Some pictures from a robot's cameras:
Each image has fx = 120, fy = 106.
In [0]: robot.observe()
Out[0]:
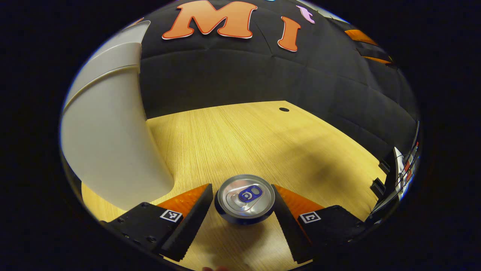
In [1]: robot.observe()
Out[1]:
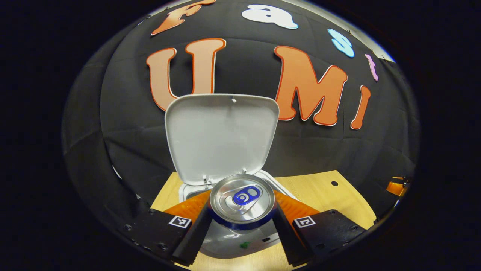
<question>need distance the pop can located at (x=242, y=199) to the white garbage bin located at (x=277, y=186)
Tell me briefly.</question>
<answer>Looks like 19.1 centimeters.</answer>
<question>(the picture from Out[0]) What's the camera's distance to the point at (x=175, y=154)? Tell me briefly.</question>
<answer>The point at (x=175, y=154) sits about 31.0 centimeters away.</answer>
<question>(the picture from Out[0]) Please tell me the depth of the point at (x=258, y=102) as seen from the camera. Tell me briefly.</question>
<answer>The depth is 66.3 centimeters.</answer>
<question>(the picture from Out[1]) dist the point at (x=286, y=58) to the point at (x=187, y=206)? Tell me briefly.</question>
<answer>Roughly 46.7 centimeters in a straight line.</answer>
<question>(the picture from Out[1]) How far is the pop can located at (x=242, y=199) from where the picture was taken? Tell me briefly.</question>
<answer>The pop can located at (x=242, y=199) sits about 9.5 centimeters away.</answer>
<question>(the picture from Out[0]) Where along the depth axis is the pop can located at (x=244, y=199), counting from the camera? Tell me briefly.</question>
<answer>Maybe 11.2 centimeters.</answer>
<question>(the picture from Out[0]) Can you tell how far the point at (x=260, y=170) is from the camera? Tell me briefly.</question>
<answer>Roughly 27.6 centimeters.</answer>
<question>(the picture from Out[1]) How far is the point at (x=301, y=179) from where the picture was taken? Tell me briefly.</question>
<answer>The depth is 65.1 centimeters.</answer>
